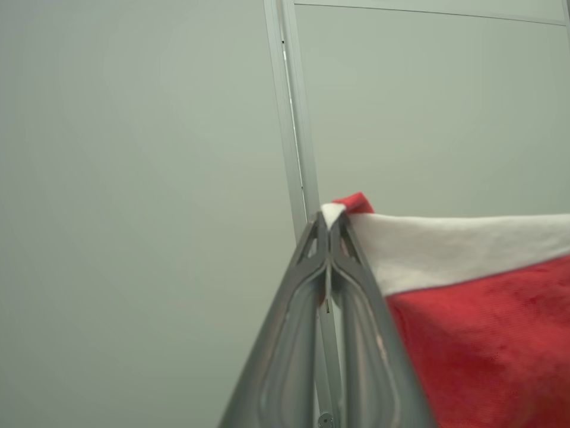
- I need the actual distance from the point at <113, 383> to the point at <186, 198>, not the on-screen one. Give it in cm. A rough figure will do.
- Roughly 40 centimeters
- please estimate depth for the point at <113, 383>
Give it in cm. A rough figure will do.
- Roughly 63 centimeters
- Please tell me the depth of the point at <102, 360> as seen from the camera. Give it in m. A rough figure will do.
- Roughly 0.63 meters
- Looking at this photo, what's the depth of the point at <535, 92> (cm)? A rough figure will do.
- Roughly 82 centimeters
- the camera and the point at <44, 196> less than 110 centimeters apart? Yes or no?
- Yes
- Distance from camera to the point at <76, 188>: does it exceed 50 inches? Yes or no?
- No
